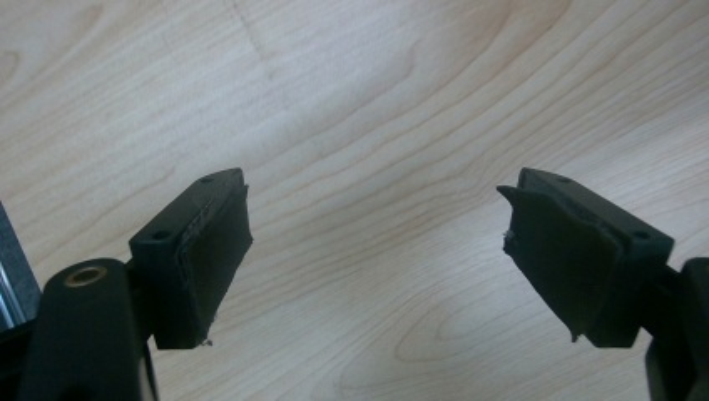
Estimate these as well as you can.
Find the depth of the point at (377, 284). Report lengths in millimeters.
It's 174 millimetres away.
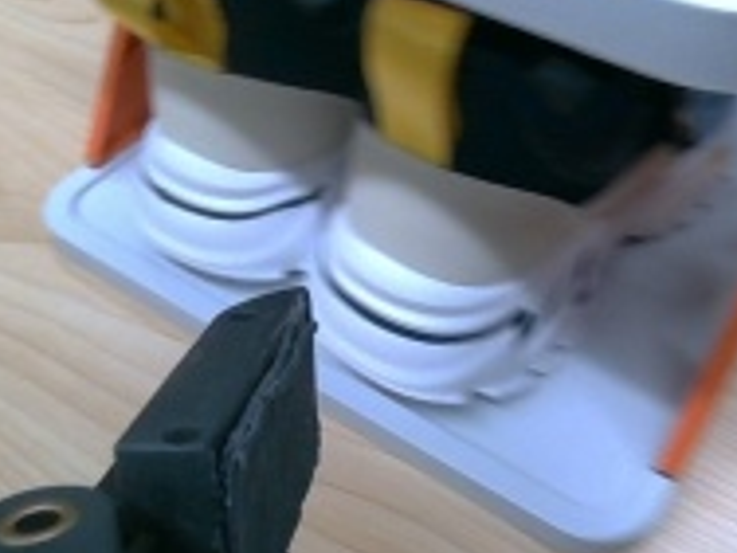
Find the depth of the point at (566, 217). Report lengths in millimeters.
It's 232 millimetres away.
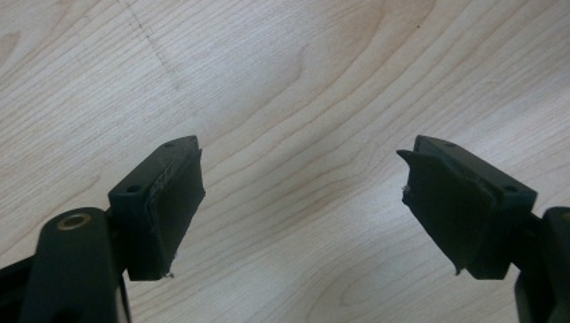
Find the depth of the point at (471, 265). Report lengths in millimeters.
It's 77 millimetres away.
